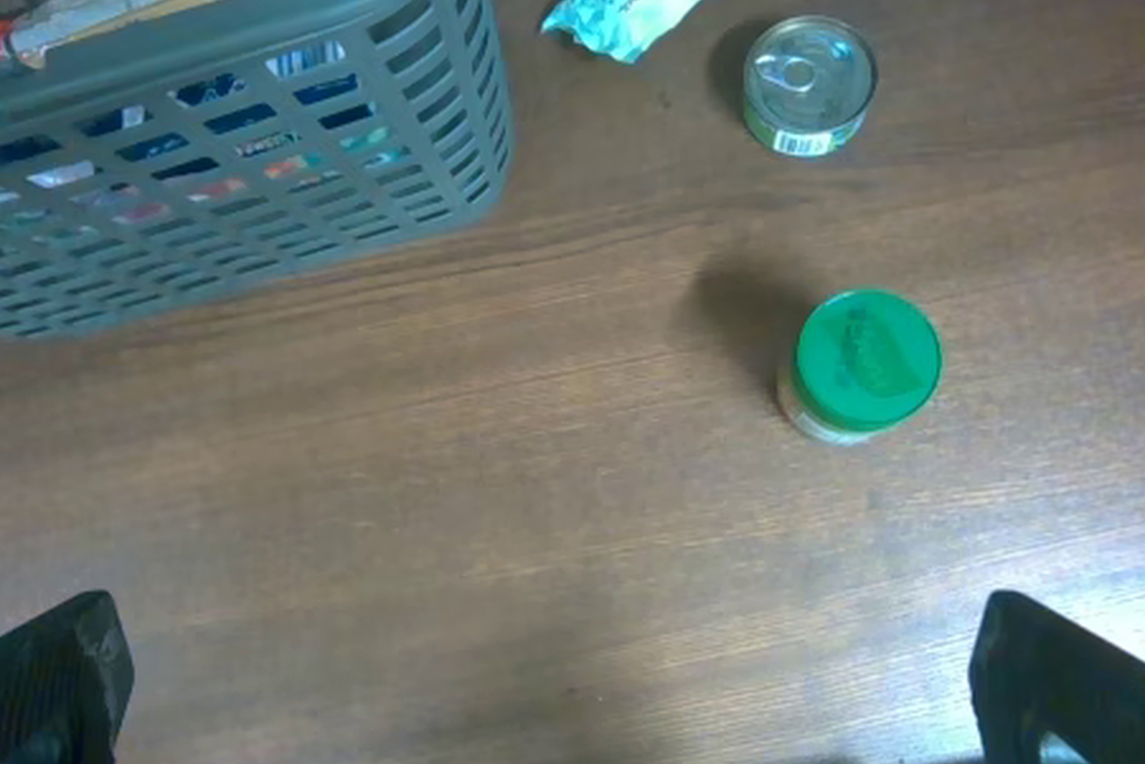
Suppose a toy car drives from the green-lidded jar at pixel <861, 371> straight to the photo's right side. Does it have to cross the middle of the photo?
No
To fix the centring error on the green-lidded jar, should the camera be rotated right or left?
Right
Which way, left or right, should the basket at pixel <260, 135> be pushed, as seen from the camera, to bring it to the middle of the picture?
Right
